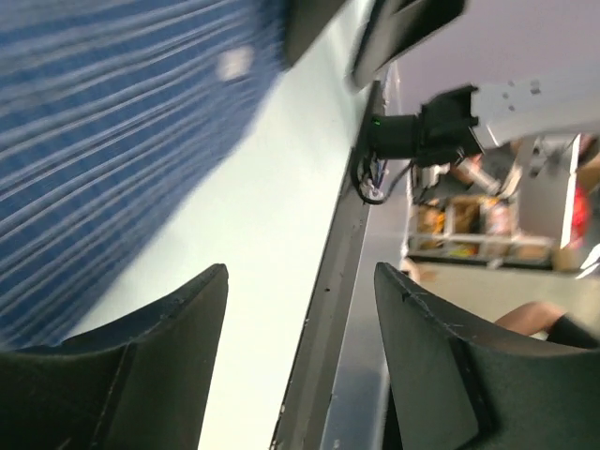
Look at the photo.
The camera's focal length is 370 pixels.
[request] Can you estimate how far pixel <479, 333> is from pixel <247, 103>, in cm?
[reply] Around 17.6 cm
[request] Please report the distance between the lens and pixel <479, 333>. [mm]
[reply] Around 76 mm
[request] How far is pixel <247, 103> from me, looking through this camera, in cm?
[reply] Around 21.0 cm
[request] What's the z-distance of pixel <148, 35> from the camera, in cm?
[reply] Around 13.0 cm
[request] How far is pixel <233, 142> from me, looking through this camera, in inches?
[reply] Around 8.0 in
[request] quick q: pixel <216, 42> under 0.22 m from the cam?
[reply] Yes
